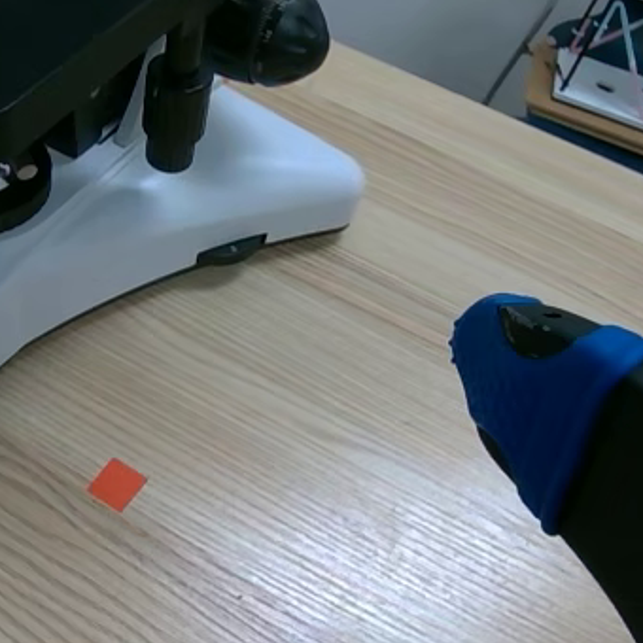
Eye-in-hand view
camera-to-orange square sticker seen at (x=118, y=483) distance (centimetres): 33
